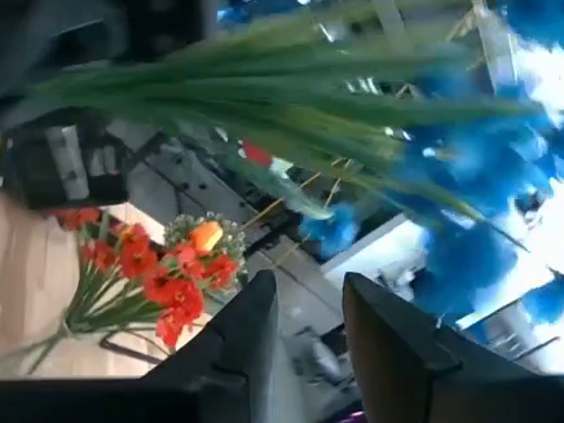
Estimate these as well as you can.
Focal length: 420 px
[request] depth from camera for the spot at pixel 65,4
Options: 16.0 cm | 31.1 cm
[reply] 16.0 cm
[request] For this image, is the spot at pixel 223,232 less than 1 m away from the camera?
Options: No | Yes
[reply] Yes
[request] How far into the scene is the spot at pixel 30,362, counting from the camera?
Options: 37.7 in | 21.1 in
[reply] 21.1 in
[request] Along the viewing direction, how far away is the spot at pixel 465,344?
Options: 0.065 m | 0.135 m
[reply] 0.065 m
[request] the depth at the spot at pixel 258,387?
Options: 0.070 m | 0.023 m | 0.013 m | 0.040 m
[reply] 0.070 m
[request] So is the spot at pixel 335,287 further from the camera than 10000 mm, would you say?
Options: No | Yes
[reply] No
